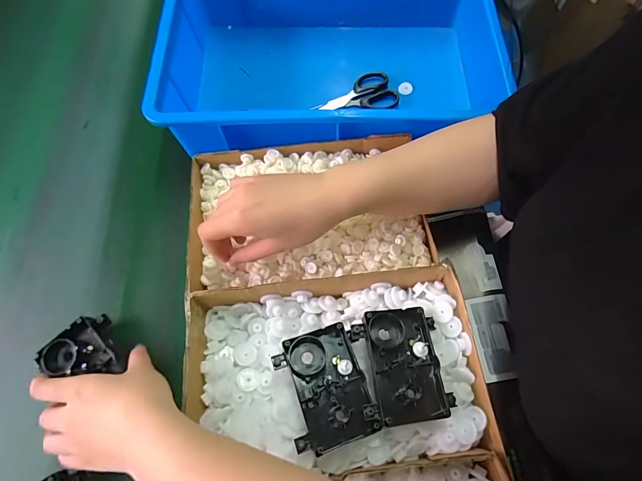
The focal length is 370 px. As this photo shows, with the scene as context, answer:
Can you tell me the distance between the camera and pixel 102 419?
11.56 inches

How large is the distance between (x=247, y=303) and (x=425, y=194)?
0.692 feet

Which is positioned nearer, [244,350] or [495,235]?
[244,350]

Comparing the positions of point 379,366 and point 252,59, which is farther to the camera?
point 252,59

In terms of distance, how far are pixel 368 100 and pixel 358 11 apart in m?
0.152

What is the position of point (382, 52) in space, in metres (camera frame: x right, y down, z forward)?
(0.095, -0.286, 0.563)

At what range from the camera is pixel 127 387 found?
0.312 metres

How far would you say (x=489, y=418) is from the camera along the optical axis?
30.7cm

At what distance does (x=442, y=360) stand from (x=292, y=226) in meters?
0.189

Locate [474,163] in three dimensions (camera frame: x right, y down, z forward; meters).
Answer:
(0.147, -0.073, 0.343)

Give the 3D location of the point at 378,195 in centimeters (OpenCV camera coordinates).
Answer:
(5.4, -4.1, 33.7)

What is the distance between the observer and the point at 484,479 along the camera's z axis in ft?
0.997

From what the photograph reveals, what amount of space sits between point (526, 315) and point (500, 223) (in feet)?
0.822

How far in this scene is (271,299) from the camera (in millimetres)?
385

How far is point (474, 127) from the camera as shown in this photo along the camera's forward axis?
35.4 cm

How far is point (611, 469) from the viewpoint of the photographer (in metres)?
0.208

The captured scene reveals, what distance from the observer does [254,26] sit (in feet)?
1.853

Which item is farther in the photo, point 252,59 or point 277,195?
point 252,59

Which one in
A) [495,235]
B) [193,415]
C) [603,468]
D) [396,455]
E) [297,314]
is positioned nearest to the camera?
[603,468]

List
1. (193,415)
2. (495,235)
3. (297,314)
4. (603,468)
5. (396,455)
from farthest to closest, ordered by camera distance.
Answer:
(495,235), (297,314), (193,415), (396,455), (603,468)

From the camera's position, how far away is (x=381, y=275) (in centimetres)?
36.9

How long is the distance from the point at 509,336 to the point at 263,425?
26.2 centimetres

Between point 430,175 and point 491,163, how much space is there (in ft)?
0.199
